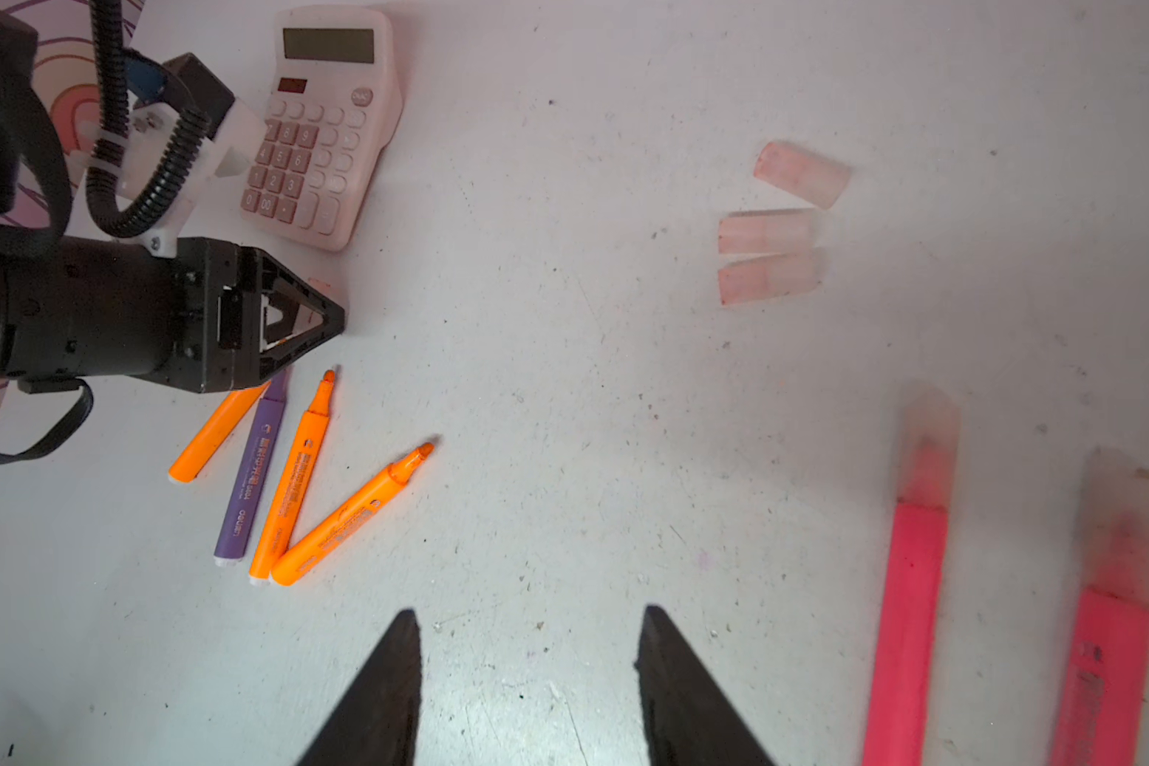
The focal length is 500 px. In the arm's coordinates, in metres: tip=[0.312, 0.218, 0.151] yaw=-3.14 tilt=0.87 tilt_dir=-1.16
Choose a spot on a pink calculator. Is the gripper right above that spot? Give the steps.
Pink calculator: at (335, 100)
Spot straight below the gripper: (650, 571)
Gap right in the image ~ -0.184 m
Gap up in the image ~ 0.278 m
Image right, in the arm's axes = (cos(yaw), sin(yaw)) = (cos(-3.14), sin(-3.14)) = (-1.000, -0.002)
Image up, in the arm's axes = (-sin(yaw), cos(yaw)) = (0.002, -1.000)
Move = gap right * image right + gap up * image up = -0.184 * (-1.000, -0.002) + 0.278 * (0.002, -1.000) = (0.185, -0.278) m
New position = tip + move = (0.312, 0.218) + (0.185, -0.278) = (0.497, -0.060) m
Distance to move = sqrt(0.185**2 + (-0.278)**2) = 0.334 m
Lined up (within 0.02 m)? 0.334 >= 0.02, so no
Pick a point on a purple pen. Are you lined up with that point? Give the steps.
Purple pen: at (246, 496)
Spot straight below the gripper: (650, 571)
Gap right in the image ~ -0.243 m
Gap up in the image ~ 0.034 m
Image right, in the arm's axes = (cos(yaw), sin(yaw)) = (cos(-3.14), sin(-3.14)) = (-1.000, -0.002)
Image up, in the arm's axes = (-sin(yaw), cos(yaw)) = (0.002, -1.000)
Move = gap right * image right + gap up * image up = -0.243 * (-1.000, -0.002) + 0.034 * (0.002, -1.000) = (0.243, -0.034) m
New position = tip + move = (0.312, 0.218) + (0.243, -0.034) = (0.555, 0.184) m
Distance to move = sqrt(0.243**2 + (-0.034)**2) = 0.245 m
Lined up (within 0.02 m)? 0.245 >= 0.02, so no
